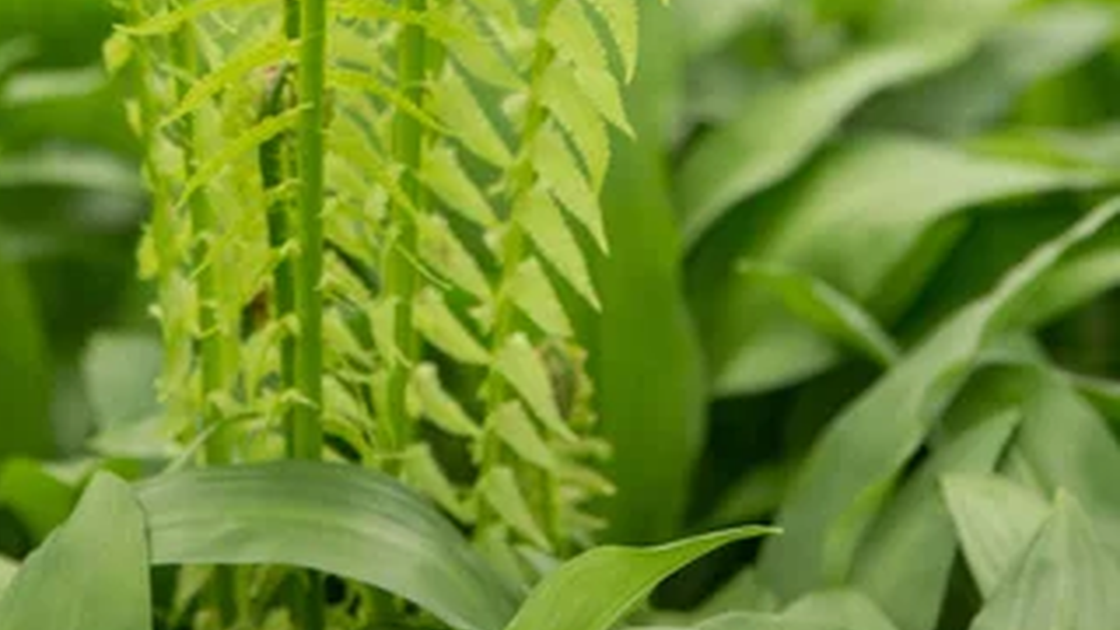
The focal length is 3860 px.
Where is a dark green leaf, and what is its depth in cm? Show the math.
Position in the image: (327, 533)
Endpoints: (141, 488), (512, 596)
Size in the image = sqrt((512 - 141)^2 + (596 - 488)^2) = 386 px
Actual size ≈ 11.0 cm
Distance = focal length * actual size / size in the image = 3860 * 11.0 / 386 = 110.0 cm
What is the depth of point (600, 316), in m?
1.245
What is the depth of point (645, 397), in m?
1.253
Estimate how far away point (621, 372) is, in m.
1.251
